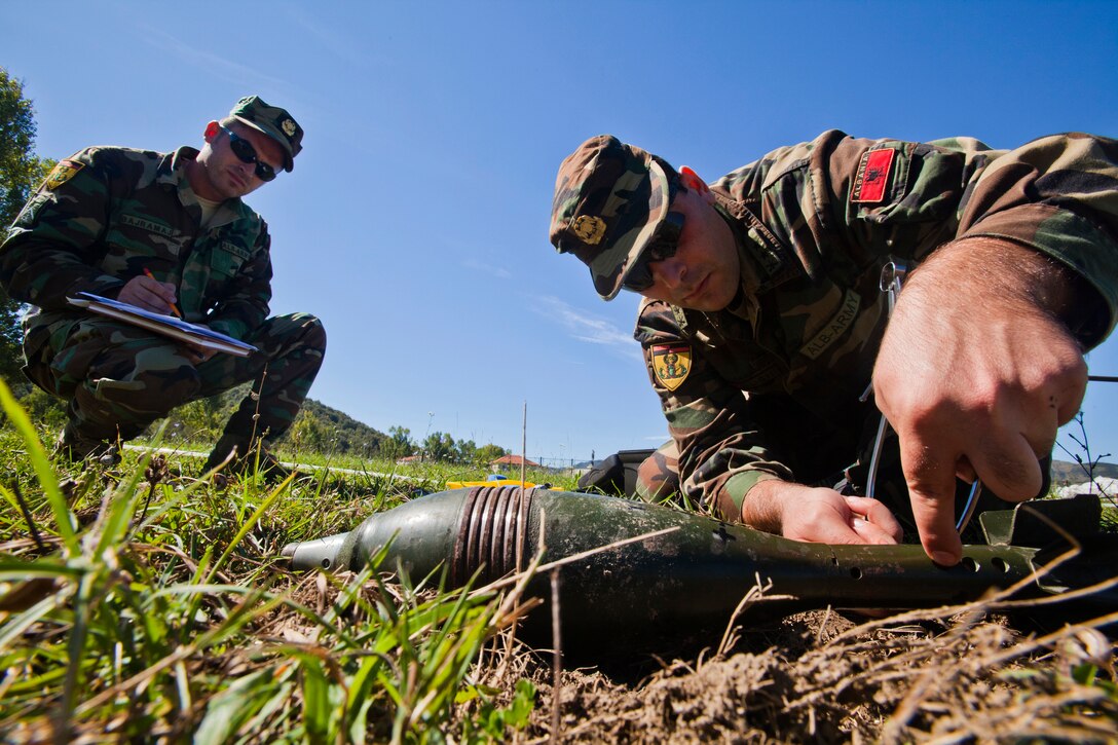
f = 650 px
- Checking: how far is the black sunglasses at (656, 252) from the camouflage patrol cap at (609, 207)? Give it in cm. No need to be exact.
- 10 centimetres.
- Tell me if the camouflage patrol cap at (609, 207) would slide into a 30 centimetres opening without touching the sides. Answer yes or no.
- Yes.
- Please report the distance between the lens and the camouflage patrol cap at (609, 207). Give it in cm. No need to be exact.
- 93 centimetres.
